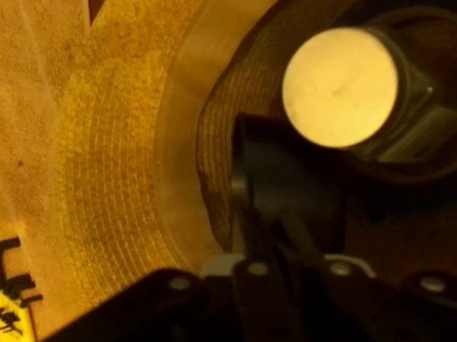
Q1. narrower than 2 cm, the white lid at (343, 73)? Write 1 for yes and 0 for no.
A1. 0

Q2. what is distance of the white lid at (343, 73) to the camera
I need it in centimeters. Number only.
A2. 19.7

